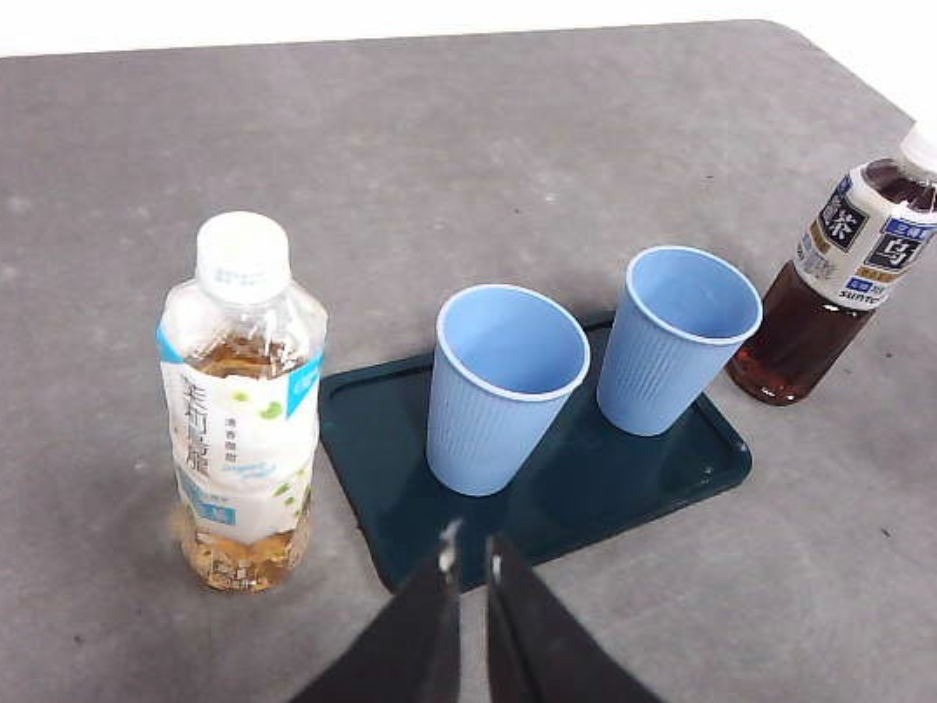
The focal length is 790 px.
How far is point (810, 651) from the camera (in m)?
0.458
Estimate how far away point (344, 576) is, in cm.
42.7
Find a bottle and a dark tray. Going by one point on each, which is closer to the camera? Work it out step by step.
Bottle: pixel (243, 332), depth ≈ 27.9 cm
Dark tray: pixel (595, 480), depth ≈ 50.2 cm
Comparison: 27.9 < 50.2
Closer to the camera: bottle
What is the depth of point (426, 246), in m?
0.623
